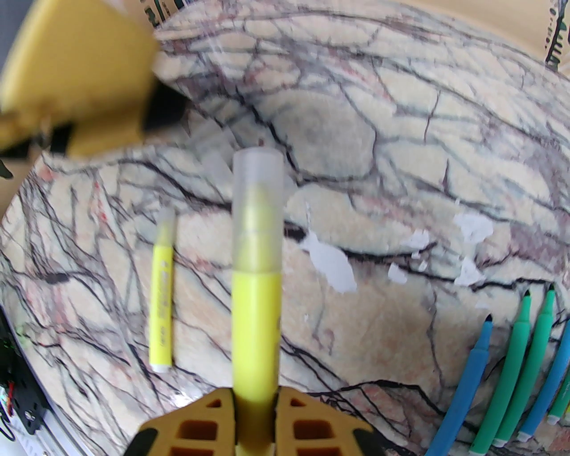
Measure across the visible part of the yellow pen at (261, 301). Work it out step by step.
True size ≈ 1.4 cm
Endpoints: (232, 301), (280, 302)
Apparent size = √((280 - 232)² + (302 - 301)²) = 48 px
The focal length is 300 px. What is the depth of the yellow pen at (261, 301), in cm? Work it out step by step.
Depth = focal length · true size / apparent size = 300 · 1.4 / 48 = 8.8 cm
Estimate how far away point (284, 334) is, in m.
0.187
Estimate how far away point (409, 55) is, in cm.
26.0
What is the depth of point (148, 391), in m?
0.194
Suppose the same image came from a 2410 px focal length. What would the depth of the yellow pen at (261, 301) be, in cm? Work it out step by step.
Depth = focal length · true size / apparent size = 2410 · 1.4 / 48 = 70.3 cm
